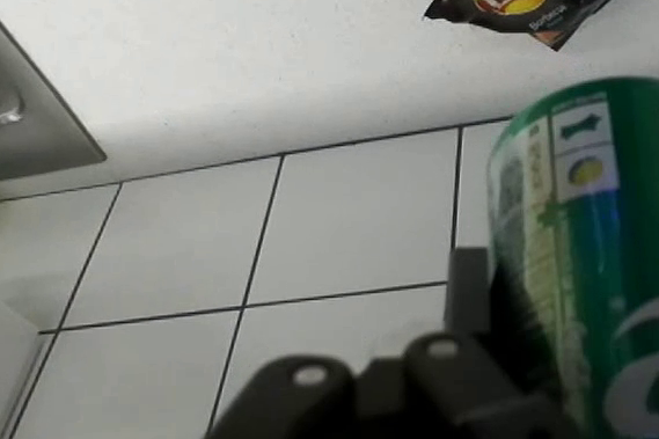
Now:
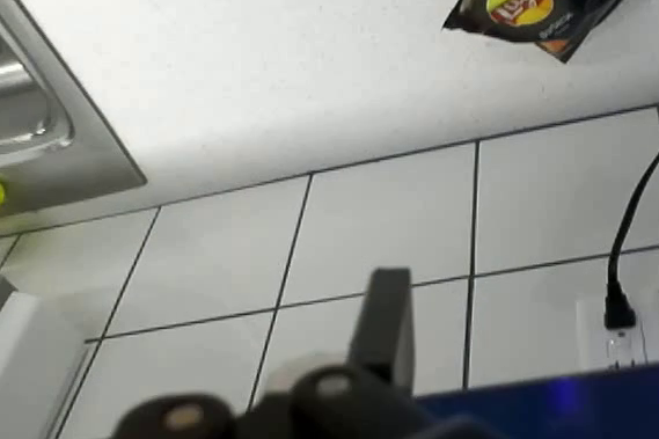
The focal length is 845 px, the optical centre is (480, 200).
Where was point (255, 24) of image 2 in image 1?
[219, 1]
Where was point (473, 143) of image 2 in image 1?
[455, 129]
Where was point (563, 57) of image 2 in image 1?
[555, 45]
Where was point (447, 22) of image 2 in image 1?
[429, 11]
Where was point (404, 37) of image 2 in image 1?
[383, 19]
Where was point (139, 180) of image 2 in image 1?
[98, 156]
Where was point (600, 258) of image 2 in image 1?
hidden
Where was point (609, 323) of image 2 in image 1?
hidden
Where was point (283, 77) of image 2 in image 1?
[250, 56]
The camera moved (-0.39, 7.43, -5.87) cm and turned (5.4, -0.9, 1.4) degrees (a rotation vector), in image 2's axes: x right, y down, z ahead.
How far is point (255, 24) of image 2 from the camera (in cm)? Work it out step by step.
Same point in image 1: (219, 1)
Lens distortion: small
With the camera's turn undone = (219, 1) rotated by (-5.4, 0.9, -1.4) degrees = (234, 90)
Parallax in y = 90 − 24 = 66 px
Pixels from centre = 90 − 200 = -110 px
Depth = (focal length × move down − pixels from centre × move ahead) / parallax = (845 × 7.43 − (-110) × (-5.87)) / 66 = (6278.35 − 645.7) / 66 = 5632.65 / 66 = 85.3 cm
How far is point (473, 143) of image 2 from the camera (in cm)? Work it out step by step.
Same point in image 1: (455, 129)
Lens distortion: small
With the camera's turn undone = (455, 129) rotated by (-5.4, 0.9, -1.4) degrees = (468, 209)
Parallax in y = 209 − 143 = 66 px
Pixels from centre = 209 − 200 = 9 px
Depth = (focal length × move down − pixels from centre × move ahead) / parallax = (845 × 7.43 − 9 × (-5.87)) / 66 = (6278.35 − (-52.83)) / 66 = 6331.18 / 66 = 95.9 cm
